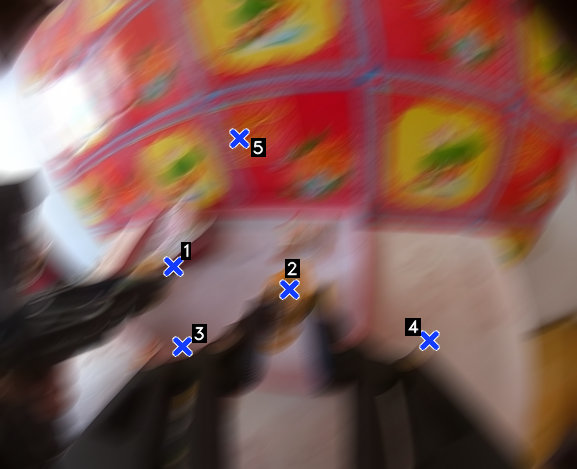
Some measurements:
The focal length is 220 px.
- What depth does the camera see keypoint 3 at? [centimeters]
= 17.3
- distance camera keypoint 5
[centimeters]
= 19.8
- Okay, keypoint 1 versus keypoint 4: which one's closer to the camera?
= keypoint 4
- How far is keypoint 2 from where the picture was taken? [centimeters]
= 11.4
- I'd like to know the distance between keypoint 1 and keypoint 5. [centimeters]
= 16.0
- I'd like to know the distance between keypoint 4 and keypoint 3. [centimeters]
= 21.3
